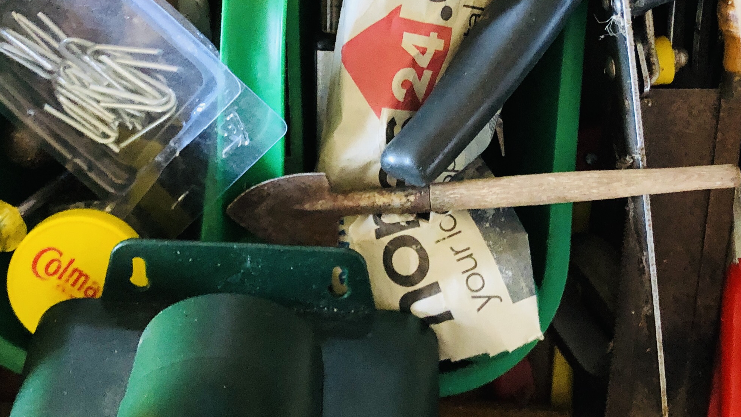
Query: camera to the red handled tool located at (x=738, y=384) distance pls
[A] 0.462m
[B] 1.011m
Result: [A]
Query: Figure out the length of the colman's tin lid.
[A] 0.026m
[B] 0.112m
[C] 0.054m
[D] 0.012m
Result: [C]
